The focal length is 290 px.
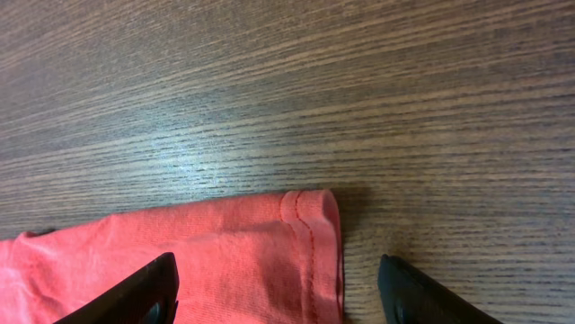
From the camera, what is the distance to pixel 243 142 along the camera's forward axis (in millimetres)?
120

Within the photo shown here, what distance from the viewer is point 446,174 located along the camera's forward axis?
0.09m

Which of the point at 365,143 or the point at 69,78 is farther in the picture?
the point at 69,78

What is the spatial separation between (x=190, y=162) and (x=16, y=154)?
131 mm

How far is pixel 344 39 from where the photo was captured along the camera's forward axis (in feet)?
0.34

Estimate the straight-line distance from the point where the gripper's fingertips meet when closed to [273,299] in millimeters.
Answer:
28

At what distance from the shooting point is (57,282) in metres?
0.16

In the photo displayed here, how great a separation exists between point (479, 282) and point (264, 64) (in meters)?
0.11

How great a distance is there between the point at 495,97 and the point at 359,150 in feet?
0.14

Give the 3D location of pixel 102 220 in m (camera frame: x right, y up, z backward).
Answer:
(-0.092, -0.030, -0.146)

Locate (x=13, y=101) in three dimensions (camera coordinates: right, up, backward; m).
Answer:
(-0.166, 0.037, -0.177)

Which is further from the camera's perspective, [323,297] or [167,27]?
[167,27]

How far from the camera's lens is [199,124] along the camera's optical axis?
0.13 metres

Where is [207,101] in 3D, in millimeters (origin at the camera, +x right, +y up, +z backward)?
(-34, 26, -126)

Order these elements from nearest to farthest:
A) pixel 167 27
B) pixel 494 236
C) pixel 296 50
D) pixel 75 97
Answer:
pixel 494 236 → pixel 296 50 → pixel 167 27 → pixel 75 97

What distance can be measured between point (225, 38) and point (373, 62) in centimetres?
6.2

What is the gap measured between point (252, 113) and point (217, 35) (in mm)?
38

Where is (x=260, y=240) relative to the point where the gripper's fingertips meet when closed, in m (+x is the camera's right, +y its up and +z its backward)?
(-0.009, 0.004, -0.020)

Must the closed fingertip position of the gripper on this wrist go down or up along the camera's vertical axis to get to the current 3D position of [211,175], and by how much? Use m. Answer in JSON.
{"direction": "up", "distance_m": 0.029}

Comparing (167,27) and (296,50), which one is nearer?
(296,50)

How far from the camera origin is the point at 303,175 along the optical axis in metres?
0.11

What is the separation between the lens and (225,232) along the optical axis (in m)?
0.12

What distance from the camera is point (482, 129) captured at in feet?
0.29

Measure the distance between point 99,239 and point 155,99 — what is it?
3.05 inches

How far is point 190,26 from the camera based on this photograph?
5.05 inches

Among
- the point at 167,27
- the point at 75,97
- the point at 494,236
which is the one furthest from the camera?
the point at 75,97

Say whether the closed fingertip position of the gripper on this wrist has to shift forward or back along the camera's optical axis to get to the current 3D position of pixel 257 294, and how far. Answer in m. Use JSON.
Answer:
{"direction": "forward", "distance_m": 0.022}
